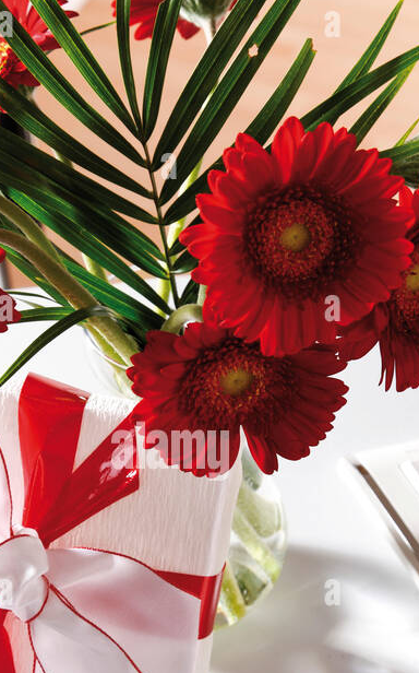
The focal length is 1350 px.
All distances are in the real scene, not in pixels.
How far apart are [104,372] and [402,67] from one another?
21cm

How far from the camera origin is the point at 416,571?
0.75 meters

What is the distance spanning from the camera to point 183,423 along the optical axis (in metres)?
0.54

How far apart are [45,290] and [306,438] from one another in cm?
16

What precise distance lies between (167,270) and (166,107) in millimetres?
2160

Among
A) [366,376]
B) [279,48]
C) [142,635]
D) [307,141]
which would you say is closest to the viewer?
[307,141]

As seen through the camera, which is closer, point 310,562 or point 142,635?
point 142,635

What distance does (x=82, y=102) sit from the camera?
631 mm

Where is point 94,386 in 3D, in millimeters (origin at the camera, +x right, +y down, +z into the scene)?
(-78, 34, 921)

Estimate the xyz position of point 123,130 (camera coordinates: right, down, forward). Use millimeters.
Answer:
(-157, -370, 2520)

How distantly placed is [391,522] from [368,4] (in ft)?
8.18

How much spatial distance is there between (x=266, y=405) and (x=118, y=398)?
5.3 inches

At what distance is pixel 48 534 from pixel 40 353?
1.08 feet

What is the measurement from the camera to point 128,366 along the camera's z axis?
0.63 metres

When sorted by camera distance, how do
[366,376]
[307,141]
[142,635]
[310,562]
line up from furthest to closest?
[366,376]
[310,562]
[142,635]
[307,141]

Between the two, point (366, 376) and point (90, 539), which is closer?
point (90, 539)

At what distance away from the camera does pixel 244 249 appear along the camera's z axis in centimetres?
51

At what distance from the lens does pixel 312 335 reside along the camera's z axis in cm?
51

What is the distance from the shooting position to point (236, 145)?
52 centimetres

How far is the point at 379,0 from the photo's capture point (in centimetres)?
314

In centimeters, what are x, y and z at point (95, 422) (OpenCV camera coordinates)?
(-5, 4, 63)

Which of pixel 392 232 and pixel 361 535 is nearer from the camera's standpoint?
pixel 392 232

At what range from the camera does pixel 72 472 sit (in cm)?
63
